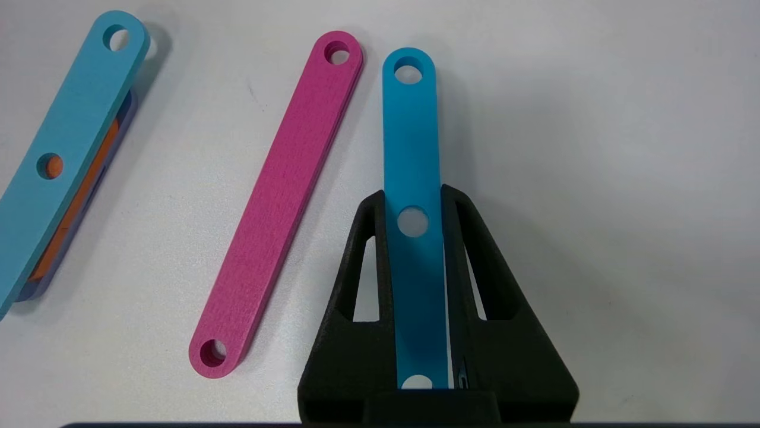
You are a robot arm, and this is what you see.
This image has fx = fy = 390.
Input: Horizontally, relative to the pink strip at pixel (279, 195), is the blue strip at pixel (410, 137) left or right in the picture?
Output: Right
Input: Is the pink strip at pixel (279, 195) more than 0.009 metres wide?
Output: Yes
